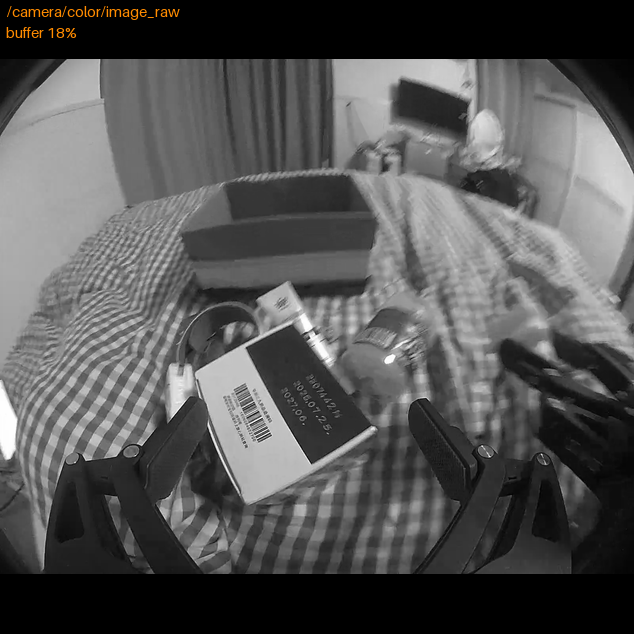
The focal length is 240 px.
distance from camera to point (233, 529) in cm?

Close to 13.5cm.

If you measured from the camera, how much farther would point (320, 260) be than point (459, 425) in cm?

About 9.7cm.

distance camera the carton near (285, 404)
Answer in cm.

Close to 12.2cm.

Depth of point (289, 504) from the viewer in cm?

It's roughly 14.9cm from the lens.

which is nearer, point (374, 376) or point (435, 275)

Going with point (374, 376).

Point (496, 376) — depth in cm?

I'd say 20.3cm.

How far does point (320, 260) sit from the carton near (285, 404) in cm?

About 18.2cm.

